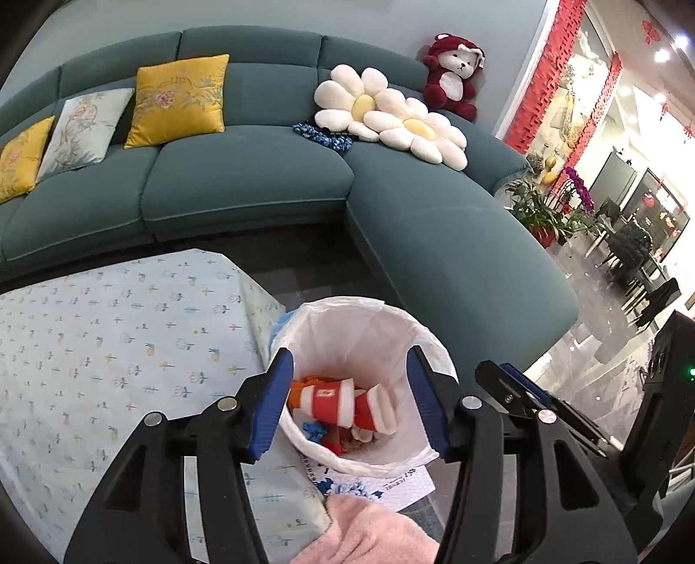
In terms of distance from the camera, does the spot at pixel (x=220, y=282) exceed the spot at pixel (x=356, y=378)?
No.
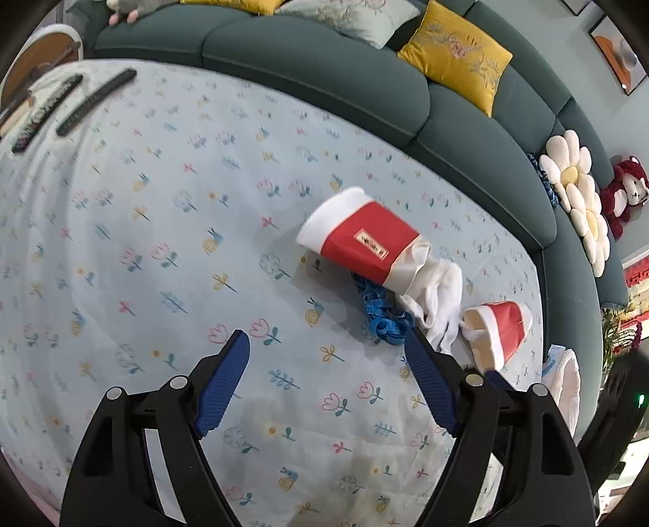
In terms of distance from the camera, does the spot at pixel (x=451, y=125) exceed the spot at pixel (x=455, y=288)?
Yes.
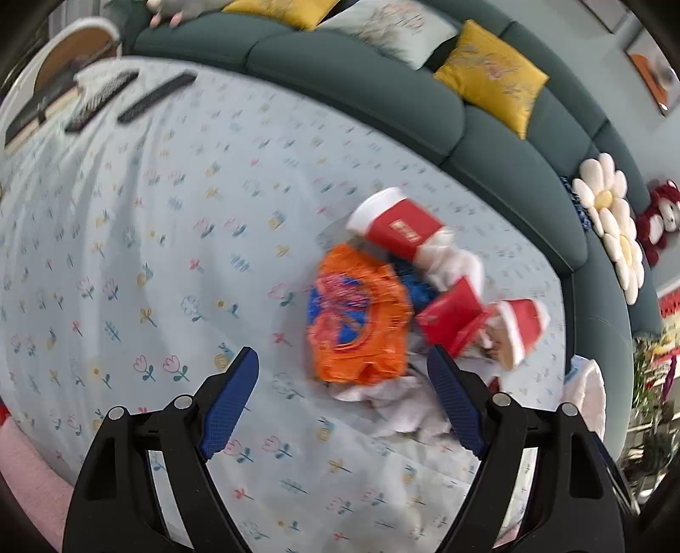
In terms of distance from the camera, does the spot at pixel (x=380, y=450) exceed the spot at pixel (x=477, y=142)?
No.
